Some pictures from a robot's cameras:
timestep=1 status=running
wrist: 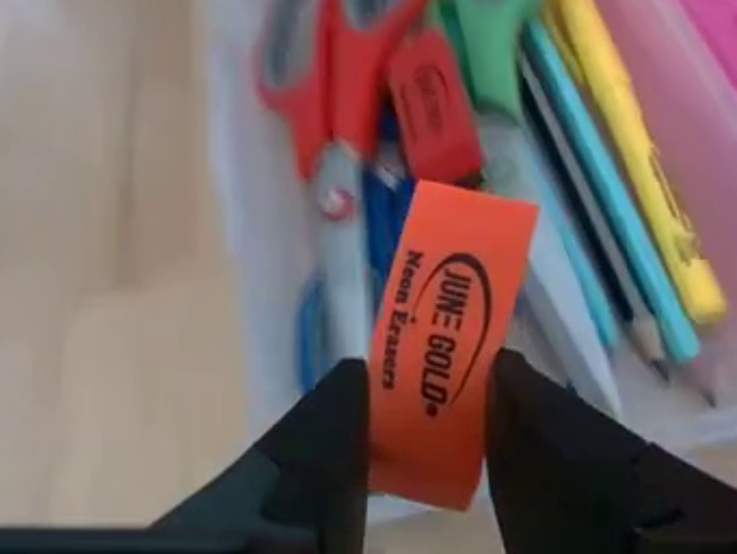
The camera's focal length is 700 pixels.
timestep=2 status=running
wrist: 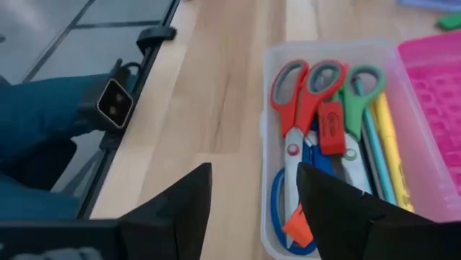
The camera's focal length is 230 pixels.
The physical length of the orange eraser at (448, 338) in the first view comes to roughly 4.5 cm.
